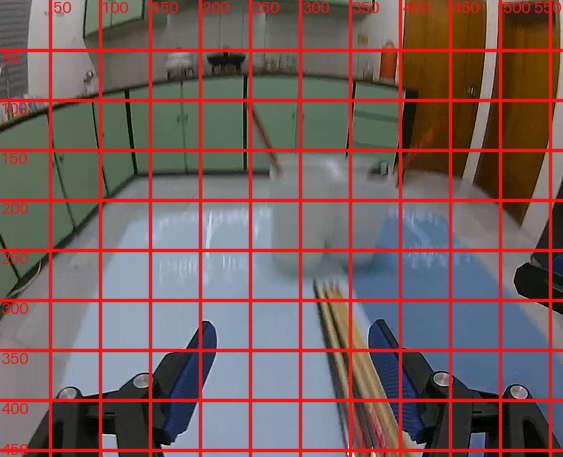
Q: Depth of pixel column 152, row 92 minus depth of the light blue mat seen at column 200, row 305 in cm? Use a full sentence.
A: Seen from the camera, pixel column 152, row 92 lies further off than the light blue mat seen at column 200, row 305 by about 144 cm.
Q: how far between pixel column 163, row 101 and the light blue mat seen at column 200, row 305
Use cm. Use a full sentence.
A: In the real scene, pixel column 163, row 101 and the light blue mat seen at column 200, row 305 are separated by 197 cm, point to point.
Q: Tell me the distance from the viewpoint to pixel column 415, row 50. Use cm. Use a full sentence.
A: Judging by eye, pixel column 415, row 50 is 189 cm from the camera.
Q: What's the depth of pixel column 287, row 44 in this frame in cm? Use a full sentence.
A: Pixel column 287, row 44 has a depth from the camera of 197 cm.
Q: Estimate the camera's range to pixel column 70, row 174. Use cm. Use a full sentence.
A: The distance from the camera to pixel column 70, row 174 is 124 cm.
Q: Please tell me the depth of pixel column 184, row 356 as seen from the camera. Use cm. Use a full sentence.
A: The range from the camera to pixel column 184, row 356 is 9 cm.
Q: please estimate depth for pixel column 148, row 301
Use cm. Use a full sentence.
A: The camera is separated from pixel column 148, row 301 by 29 cm.
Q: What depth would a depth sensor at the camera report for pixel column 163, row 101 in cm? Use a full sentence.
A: The distance between the lens and pixel column 163, row 101 is 178 cm.
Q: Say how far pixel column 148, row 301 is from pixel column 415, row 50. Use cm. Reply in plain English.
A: Straight-line distance, pixel column 148, row 301 to pixel column 415, row 50: 266 cm.
